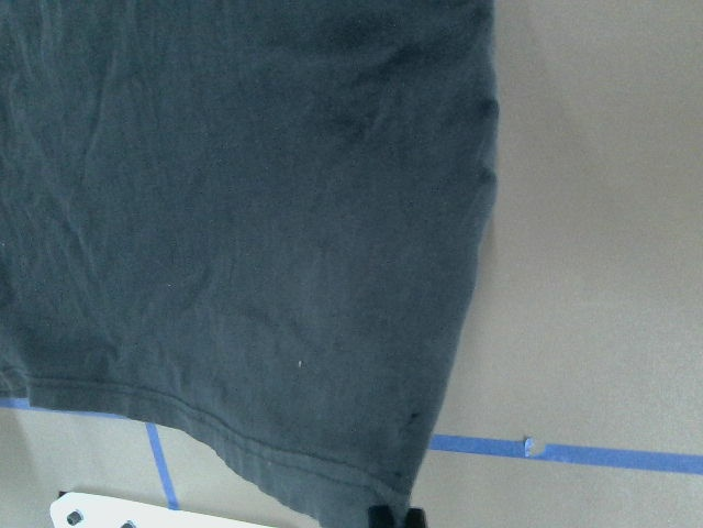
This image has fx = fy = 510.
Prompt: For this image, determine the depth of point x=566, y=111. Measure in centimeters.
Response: It's about 21.4 cm away.

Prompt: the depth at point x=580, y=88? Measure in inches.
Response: It's about 8.3 in away.

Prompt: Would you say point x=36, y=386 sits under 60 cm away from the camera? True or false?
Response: true

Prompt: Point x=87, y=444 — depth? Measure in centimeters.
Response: Point x=87, y=444 sits about 40.1 cm away.

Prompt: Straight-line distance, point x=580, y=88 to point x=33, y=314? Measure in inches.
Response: roughly 14.9 in

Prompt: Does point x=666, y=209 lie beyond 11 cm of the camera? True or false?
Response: true

